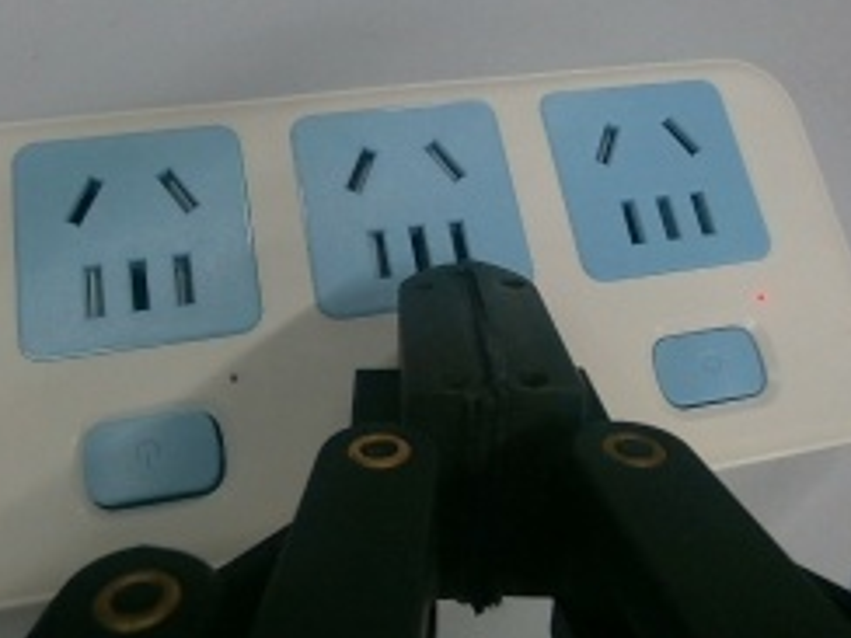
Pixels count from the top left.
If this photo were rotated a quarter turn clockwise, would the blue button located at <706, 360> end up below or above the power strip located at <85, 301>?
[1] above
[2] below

[2]

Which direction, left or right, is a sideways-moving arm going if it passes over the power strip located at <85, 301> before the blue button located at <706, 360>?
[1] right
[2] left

[1]

